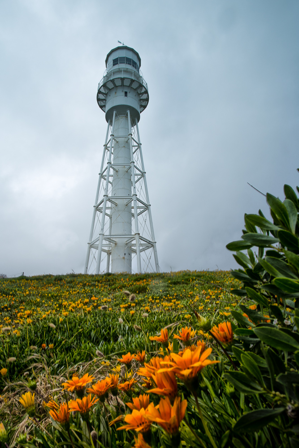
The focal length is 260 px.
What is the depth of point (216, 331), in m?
0.424
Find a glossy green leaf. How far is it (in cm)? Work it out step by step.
Location: (257, 419)
Opposite edges: (233, 428), (284, 408)
Size in the image = √((284 - 233)² + (428 - 408)²) = 55 px
Real size ≈ 7.5 cm
Distance from the camera = focal length · real size / size in the image = 260 · 7.5 / 55 = 35.5 cm
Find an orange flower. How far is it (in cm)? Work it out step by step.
Location: (190, 365)
Opposite edges: (176, 375), (211, 349)
Size in the image = √((211 - 176)² + (375 - 349)²) = 44 px
Real size ≈ 6.2 cm
Distance from the camera = focal length · real size / size in the image = 260 · 6.2 / 44 = 36.6 cm
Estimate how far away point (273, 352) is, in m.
0.357
